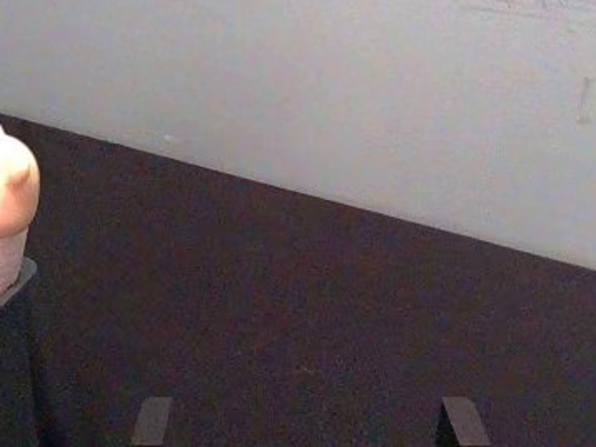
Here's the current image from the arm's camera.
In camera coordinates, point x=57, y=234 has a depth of 365 mm.
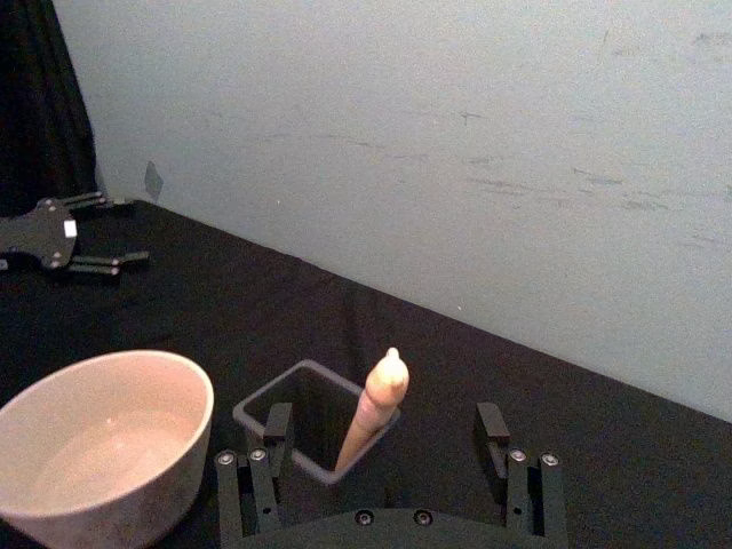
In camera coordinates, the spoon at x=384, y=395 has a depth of 187 mm.
